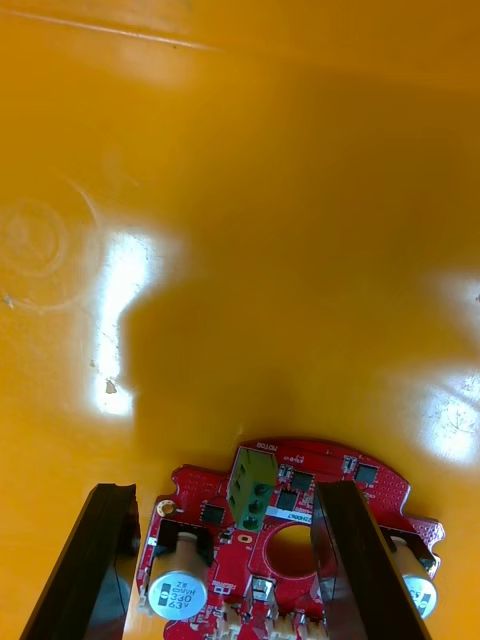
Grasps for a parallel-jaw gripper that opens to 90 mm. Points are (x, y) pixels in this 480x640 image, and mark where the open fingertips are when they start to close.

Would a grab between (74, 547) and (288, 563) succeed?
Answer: Yes

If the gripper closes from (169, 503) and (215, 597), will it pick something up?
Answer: Yes

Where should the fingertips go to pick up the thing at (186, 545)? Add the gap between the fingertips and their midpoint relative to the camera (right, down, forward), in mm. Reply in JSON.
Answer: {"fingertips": [[116, 551], [246, 564]], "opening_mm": 38, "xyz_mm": [-14, 72, 114]}

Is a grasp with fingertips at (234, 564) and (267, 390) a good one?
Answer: No

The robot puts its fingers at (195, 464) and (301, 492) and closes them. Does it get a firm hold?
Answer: Yes

